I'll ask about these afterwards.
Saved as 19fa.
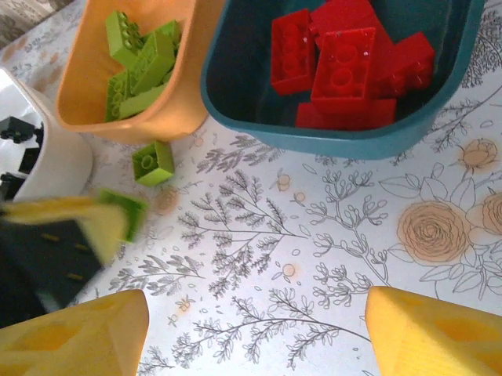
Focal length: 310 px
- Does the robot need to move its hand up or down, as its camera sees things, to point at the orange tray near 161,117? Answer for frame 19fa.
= up
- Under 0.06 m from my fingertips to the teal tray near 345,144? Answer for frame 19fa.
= no
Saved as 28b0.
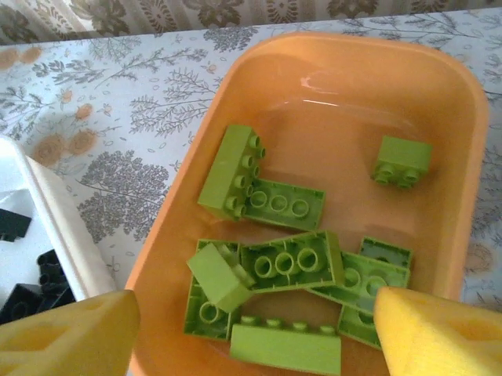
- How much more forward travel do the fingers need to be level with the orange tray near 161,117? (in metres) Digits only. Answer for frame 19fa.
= 0.183
